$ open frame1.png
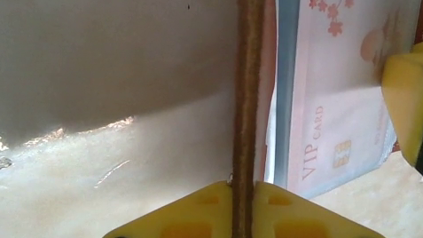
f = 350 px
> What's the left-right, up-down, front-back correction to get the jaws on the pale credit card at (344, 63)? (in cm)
right: 3.7, then up: 2.0, then forward: 4.7
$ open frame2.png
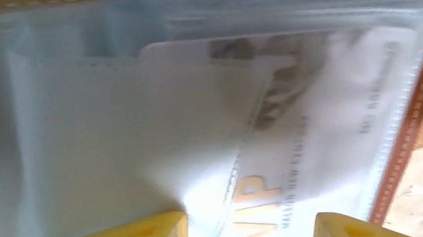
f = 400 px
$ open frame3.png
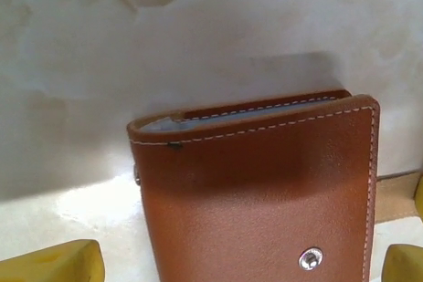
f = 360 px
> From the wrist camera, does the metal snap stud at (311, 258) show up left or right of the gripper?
right
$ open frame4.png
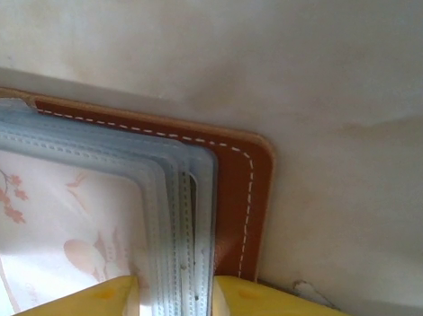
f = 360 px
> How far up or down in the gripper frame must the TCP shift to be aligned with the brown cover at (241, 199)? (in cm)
up: 3.2
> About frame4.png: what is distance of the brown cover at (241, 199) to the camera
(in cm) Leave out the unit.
7.4
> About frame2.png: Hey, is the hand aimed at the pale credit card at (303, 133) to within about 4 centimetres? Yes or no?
yes
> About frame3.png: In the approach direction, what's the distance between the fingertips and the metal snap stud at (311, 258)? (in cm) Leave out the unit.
2.0
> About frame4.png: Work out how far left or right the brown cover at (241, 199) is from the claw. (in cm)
right: 1.3
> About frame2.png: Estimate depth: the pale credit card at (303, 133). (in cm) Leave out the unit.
9.9
